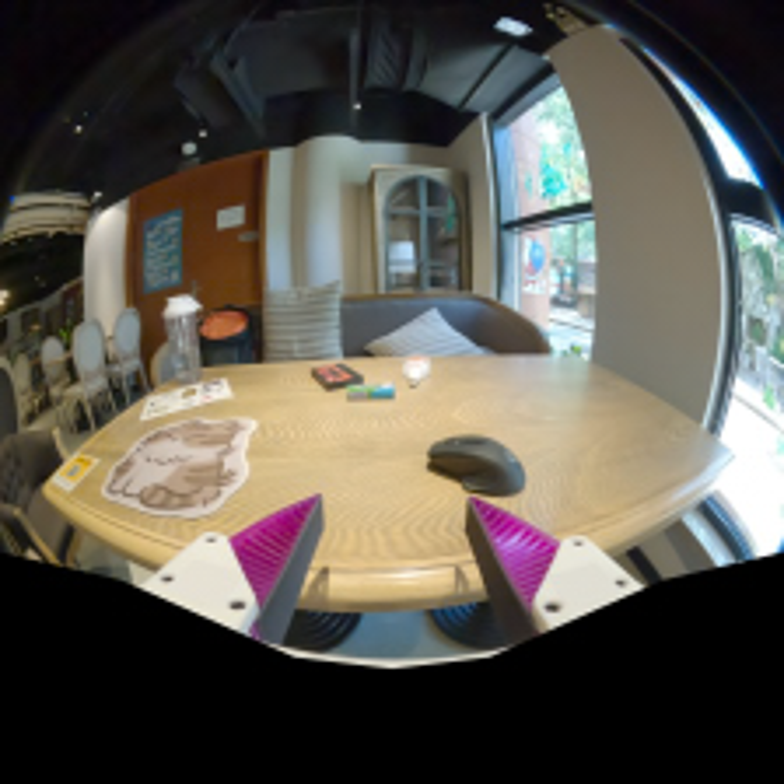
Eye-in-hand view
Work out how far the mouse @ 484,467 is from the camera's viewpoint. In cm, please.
29.7 cm
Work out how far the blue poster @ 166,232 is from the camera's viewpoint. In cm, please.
225.0 cm
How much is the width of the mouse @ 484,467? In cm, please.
5.6 cm
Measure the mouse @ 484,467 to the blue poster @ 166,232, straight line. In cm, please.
367.0 cm
